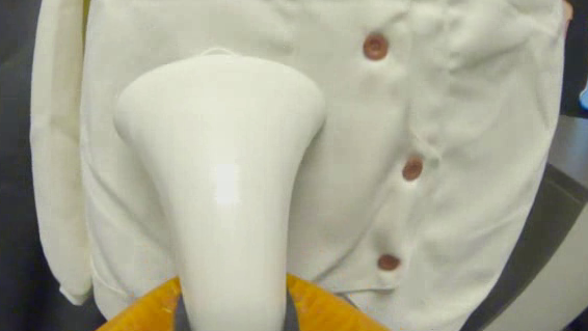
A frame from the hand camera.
From the camera's viewpoint, the farther of point (488, 278) and point (109, 85) is point (488, 278).
Point (466, 278) sits 9.5 inches from the camera.
Point (464, 232) appears at a camera distance of 8.8 inches.
The depth of point (252, 55) is 6.5 inches.
The distance from the camera to point (500, 111) is 7.5 inches.
